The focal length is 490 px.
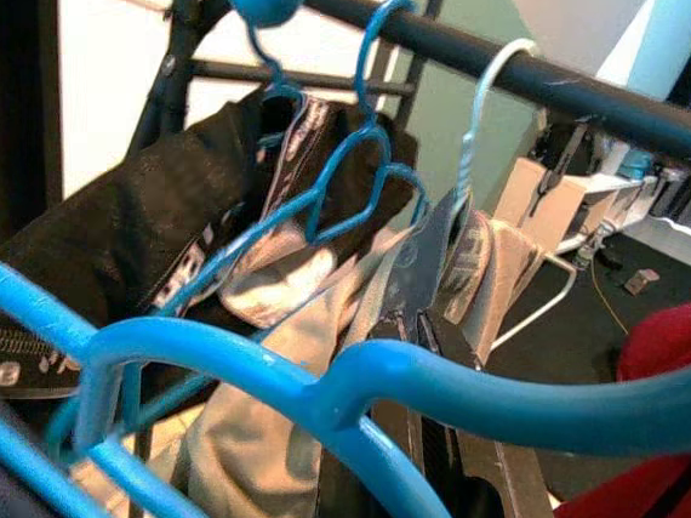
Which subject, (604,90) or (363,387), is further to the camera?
(604,90)

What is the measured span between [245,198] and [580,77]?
0.19 metres

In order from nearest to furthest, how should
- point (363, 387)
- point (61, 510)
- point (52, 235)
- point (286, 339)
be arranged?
point (363, 387) → point (61, 510) → point (286, 339) → point (52, 235)

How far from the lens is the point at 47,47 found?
2.587 ft

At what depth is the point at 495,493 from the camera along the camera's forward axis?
6.4 centimetres

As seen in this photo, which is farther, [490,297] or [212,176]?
[212,176]

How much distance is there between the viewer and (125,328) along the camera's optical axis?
88mm

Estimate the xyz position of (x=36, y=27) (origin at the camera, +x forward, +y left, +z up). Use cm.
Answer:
(77.3, 47.9, 36.0)

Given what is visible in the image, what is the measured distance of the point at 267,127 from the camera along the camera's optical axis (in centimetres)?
30.6

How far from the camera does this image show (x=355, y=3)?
28.1 centimetres

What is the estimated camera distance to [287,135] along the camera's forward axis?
11.97 inches

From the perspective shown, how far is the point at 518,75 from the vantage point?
0.21 m

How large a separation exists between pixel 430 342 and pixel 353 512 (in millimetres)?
36

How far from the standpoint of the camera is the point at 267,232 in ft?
1.01

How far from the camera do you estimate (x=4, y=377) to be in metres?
0.26

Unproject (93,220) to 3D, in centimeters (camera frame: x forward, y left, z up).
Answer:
(25.0, 12.7, 2.0)

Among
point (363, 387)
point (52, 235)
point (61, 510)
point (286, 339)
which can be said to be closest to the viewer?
point (363, 387)

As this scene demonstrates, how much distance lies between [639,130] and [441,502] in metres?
0.18

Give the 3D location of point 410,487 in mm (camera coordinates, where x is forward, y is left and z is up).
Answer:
(63, -8, -30)

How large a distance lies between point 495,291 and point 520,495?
12.1cm

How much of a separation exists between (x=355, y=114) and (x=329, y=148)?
0.095 ft

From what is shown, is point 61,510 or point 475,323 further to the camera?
point 475,323

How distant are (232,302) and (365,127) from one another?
14.3 cm
